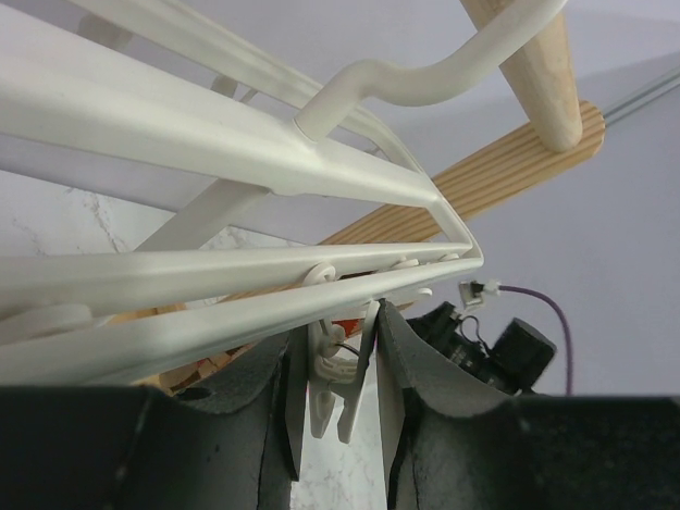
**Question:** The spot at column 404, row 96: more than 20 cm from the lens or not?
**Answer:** No.

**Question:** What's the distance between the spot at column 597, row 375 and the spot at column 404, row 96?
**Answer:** About 88.4 cm, straight-line.

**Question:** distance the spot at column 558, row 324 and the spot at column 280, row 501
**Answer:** approx 91.3 cm

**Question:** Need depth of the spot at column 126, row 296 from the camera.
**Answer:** 7.6 cm or so.

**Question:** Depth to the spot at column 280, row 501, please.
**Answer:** About 8.0 cm.

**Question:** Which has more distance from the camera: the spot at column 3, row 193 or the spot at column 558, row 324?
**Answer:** The spot at column 558, row 324, it's more distant.

